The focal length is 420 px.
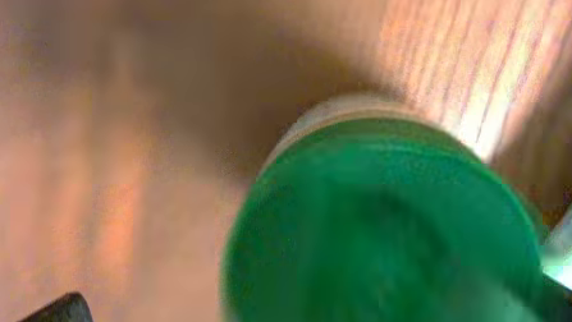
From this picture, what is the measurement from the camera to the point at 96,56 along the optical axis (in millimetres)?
172

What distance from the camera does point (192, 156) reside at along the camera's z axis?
0.177m

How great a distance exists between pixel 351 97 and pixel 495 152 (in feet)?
0.204

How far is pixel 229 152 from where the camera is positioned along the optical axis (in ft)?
0.573

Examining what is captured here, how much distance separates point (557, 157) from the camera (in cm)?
16.2

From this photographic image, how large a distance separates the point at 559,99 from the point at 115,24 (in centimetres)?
17.6

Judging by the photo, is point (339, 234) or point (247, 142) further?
point (247, 142)

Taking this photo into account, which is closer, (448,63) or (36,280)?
(448,63)

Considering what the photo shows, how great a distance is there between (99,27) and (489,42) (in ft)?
0.501

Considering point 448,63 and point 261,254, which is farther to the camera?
point 448,63

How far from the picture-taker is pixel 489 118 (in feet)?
0.527

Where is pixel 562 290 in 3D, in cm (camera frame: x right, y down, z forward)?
(5.5, 2.6, 8.1)

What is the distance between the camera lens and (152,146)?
0.178 m

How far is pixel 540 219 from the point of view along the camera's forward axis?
6.60 inches

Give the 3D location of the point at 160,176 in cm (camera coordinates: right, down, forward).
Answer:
(-5.4, 0.7, 18.1)

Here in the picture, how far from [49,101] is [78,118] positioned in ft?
0.047

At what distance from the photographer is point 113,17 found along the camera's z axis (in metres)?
0.167
